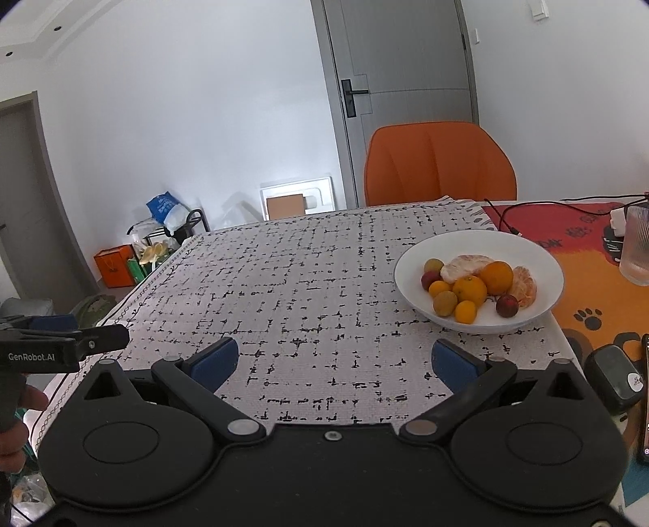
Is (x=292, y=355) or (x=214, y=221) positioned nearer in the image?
(x=292, y=355)

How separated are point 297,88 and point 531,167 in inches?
52.40

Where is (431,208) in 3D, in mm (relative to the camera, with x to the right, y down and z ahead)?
(202, -123, 596)

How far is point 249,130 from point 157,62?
2.972 ft

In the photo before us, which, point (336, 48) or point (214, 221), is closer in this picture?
point (336, 48)

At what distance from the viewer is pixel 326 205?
188.1cm

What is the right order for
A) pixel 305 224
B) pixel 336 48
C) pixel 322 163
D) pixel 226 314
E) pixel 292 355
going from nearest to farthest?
pixel 292 355 < pixel 226 314 < pixel 305 224 < pixel 336 48 < pixel 322 163

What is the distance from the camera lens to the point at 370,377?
0.269 metres

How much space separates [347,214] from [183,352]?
0.439 m

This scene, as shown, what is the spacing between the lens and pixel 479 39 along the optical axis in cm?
114.5

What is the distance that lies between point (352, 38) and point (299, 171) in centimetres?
89.7

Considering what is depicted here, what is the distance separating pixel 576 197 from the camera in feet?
2.535

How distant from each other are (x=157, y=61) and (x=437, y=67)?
5.954 feet

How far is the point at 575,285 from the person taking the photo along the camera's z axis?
0.319 metres

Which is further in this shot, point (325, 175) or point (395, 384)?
point (325, 175)

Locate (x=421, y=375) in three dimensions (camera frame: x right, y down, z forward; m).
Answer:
(0.081, 0.099, 0.259)

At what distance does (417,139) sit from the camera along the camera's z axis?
837 mm

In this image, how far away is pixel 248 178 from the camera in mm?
1858

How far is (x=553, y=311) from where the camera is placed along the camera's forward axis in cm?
29.2

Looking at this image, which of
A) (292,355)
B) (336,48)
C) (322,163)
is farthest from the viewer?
(322,163)

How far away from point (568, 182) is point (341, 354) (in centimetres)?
105.1

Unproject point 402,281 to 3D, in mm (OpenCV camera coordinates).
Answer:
(79, 16, 343)

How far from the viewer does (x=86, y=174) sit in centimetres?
184.3
